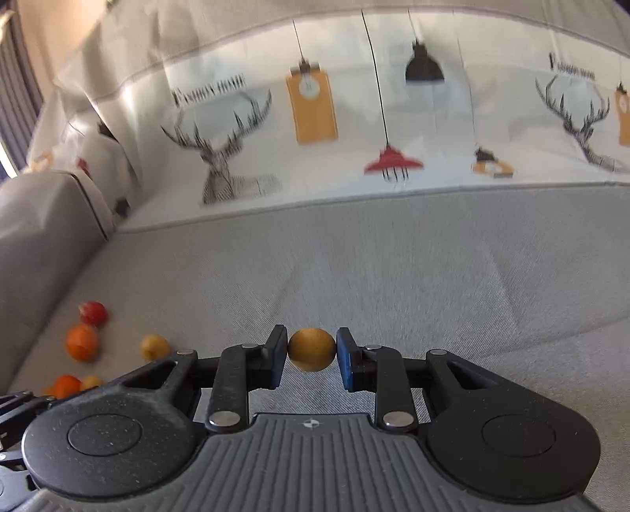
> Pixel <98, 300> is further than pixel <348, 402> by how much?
about 11.7 cm
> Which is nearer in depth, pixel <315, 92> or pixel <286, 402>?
pixel <286, 402>
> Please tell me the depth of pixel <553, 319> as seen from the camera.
about 17.2 cm
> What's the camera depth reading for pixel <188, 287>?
about 28.7 cm
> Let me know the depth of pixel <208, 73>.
about 36.7 cm
